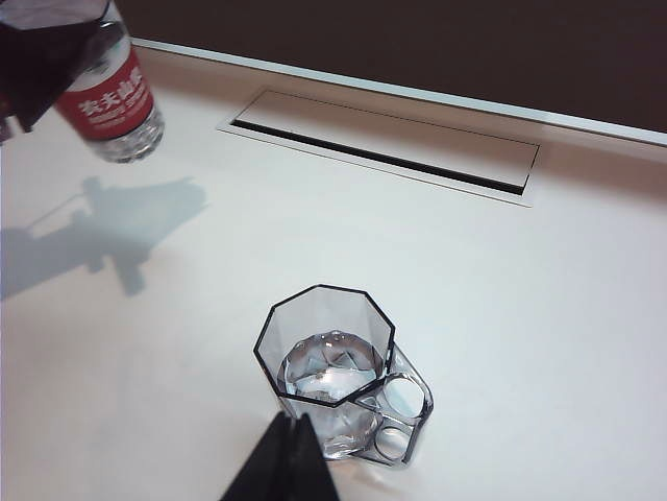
Is it left or right that the bottle at [109, 106] needs to move in order to be horizontally centred in the image?
right
Can you tell me whether the mug at [331, 362] is within 0.1 meters of the gripper's fingertips in a straight line? Write 1 for yes and 0 for no.
0
In the image, to move the bottle at [109, 106] to the mug at [331, 362], is the direction down or up?
down
